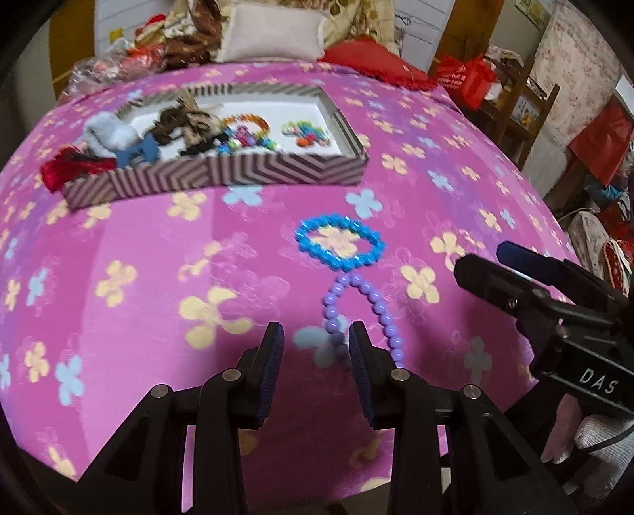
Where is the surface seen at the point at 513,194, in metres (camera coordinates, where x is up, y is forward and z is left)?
(0.141, 0.349, -0.385)

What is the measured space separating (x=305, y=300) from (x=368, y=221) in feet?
0.321

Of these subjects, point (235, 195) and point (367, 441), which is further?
point (235, 195)

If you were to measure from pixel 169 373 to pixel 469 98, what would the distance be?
1362 millimetres

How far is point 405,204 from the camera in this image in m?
0.240

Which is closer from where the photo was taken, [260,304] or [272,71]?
[260,304]

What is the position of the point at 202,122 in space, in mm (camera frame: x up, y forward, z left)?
(162, 217, 129)

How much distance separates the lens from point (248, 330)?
14.7cm

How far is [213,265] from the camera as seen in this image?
0.166 meters

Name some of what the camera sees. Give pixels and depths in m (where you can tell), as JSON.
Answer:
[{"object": "purple bead bracelet", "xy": [358, 309]}, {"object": "blue bead bracelet", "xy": [340, 246]}, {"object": "zigzag-patterned tray", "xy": [222, 174], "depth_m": 0.193}]

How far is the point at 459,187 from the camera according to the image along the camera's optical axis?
11.50 inches

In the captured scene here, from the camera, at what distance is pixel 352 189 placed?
23.6 centimetres

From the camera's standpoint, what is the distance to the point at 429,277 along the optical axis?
195mm

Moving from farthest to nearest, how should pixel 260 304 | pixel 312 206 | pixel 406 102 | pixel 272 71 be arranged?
pixel 406 102
pixel 272 71
pixel 312 206
pixel 260 304

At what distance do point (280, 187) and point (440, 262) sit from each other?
0.165 meters

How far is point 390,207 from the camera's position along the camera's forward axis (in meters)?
0.232

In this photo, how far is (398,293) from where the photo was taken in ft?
0.591

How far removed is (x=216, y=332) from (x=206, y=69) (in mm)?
677
